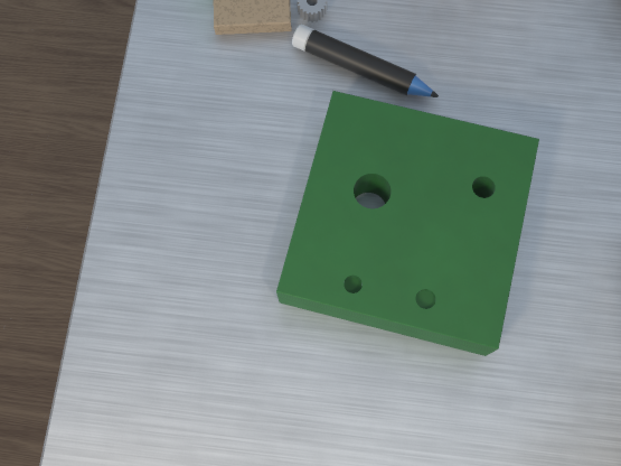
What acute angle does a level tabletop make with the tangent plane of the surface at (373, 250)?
approx. 0°
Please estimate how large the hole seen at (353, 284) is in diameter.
approx. 0.010 meters
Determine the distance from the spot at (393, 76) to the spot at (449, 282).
approx. 0.142 meters
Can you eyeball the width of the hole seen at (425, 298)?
approx. 0.011 meters
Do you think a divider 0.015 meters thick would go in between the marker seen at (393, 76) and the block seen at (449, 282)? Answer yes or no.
yes
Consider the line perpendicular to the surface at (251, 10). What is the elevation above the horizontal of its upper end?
approx. 90°
